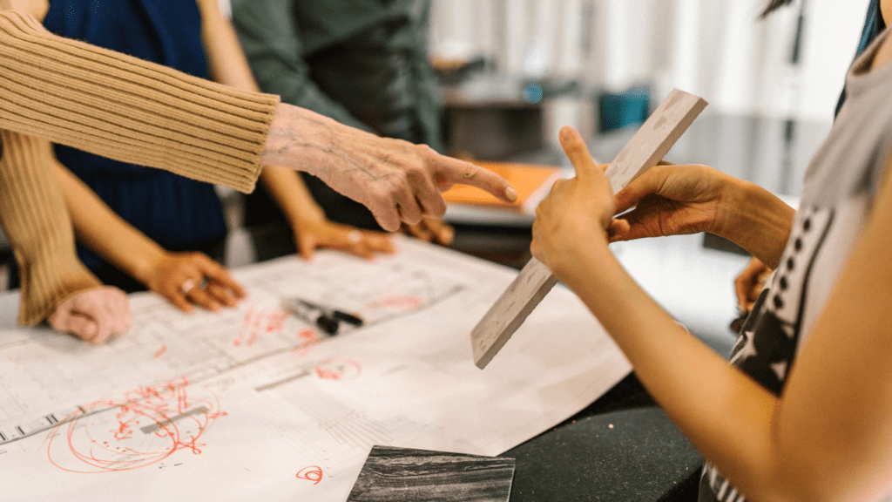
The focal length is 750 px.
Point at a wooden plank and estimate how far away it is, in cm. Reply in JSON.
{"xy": [621, 178], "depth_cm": 62.8}
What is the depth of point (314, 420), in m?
0.686
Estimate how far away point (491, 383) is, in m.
0.751
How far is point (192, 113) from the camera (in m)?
0.743
